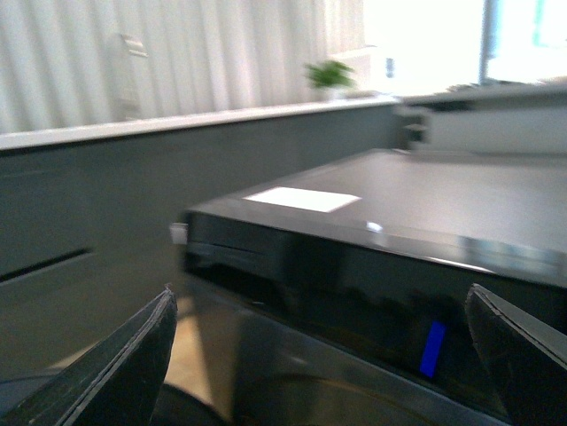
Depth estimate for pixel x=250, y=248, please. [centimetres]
By my estimate, pixel x=250, y=248 is 37.2 cm from the camera.
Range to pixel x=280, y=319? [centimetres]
The distance between the lens and pixel x=280, y=319 is 36.2 cm.
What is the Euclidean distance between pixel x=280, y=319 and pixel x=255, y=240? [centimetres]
Taking depth into account, pixel x=280, y=319 and pixel x=255, y=240 are 8.4 cm apart.
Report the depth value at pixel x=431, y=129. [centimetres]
The picture puts pixel x=431, y=129 at a depth of 74.8 cm.
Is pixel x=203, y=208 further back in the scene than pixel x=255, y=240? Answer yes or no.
Yes
